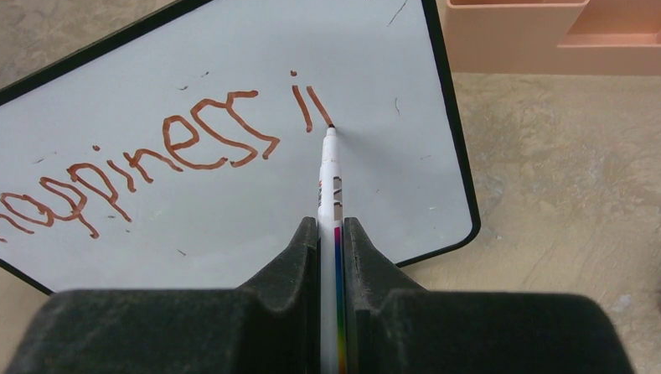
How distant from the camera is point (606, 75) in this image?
28.6 cm

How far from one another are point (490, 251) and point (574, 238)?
0.203 ft

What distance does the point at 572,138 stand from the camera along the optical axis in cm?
28.4

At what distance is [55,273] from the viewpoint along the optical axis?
0.799 feet

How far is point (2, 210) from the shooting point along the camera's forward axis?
207 mm

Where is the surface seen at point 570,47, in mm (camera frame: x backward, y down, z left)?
(-260, -102, -175)

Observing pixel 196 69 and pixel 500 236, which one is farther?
pixel 500 236

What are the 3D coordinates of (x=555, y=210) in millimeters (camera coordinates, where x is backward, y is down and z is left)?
(-277, 18, -174)

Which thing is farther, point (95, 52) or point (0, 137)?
point (0, 137)

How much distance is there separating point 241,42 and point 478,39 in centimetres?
18.8

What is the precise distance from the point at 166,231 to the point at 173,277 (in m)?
0.046

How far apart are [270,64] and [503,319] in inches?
6.04

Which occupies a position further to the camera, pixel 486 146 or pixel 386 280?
pixel 486 146

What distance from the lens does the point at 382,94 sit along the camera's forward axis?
0.176 meters

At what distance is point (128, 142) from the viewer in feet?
0.607

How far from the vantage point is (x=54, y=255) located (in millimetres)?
232

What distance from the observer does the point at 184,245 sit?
23.4 cm
